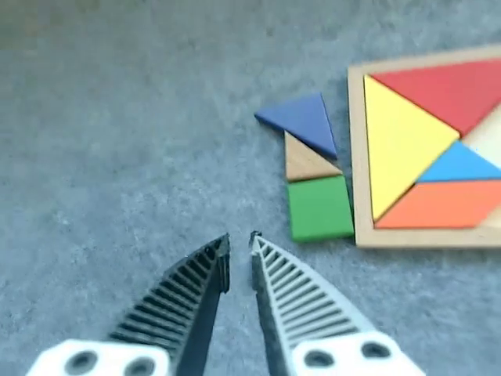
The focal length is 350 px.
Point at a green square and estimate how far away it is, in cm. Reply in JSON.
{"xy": [318, 203], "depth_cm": 20.6}
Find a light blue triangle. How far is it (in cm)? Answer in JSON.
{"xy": [459, 164], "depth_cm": 18.9}
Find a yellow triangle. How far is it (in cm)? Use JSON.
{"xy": [405, 137], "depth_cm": 20.2}
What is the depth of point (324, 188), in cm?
20.8
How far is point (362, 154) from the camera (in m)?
0.207
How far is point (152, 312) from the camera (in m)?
0.088
